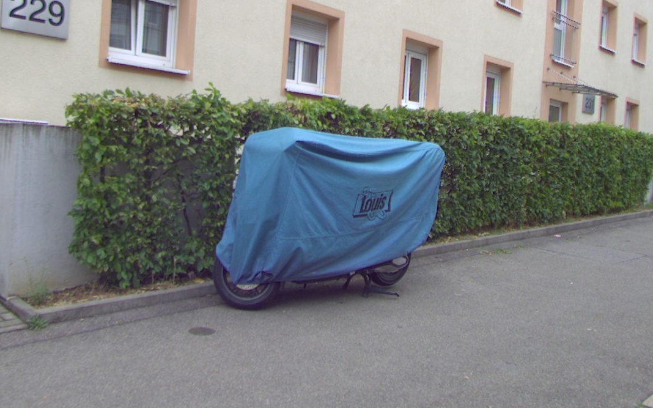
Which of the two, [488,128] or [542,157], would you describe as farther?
[542,157]

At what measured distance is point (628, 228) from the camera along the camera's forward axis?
1058 cm

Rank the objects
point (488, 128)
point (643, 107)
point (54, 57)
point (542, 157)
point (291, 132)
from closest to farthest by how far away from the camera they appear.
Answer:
1. point (291, 132)
2. point (54, 57)
3. point (488, 128)
4. point (542, 157)
5. point (643, 107)

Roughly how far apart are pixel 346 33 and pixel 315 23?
1.84ft

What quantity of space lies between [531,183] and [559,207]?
1069mm

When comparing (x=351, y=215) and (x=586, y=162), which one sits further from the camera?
(x=586, y=162)

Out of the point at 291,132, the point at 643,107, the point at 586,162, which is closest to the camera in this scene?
the point at 291,132

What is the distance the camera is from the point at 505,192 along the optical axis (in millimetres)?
8830

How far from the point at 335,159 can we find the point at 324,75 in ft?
19.1

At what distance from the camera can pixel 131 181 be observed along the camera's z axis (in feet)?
14.4

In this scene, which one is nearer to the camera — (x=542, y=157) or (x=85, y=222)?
(x=85, y=222)

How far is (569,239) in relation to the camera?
9168 millimetres

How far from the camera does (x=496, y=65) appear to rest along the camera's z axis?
1429 cm

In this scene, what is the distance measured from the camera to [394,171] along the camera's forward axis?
5.06 metres

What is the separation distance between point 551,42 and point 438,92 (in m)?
5.11

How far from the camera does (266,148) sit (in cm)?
465

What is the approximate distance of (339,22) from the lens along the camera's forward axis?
995cm

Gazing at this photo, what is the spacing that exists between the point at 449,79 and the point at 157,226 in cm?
905

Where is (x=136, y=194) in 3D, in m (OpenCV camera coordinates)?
(-1.48, -0.07, 4.60)

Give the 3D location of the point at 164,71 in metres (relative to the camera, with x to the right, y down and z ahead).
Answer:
(-2.10, -1.65, 7.59)

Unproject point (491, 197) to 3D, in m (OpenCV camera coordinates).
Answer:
(2.17, -0.10, 8.48)

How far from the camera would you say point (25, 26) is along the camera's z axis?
6113mm

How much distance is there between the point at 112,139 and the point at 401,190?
2.40 meters
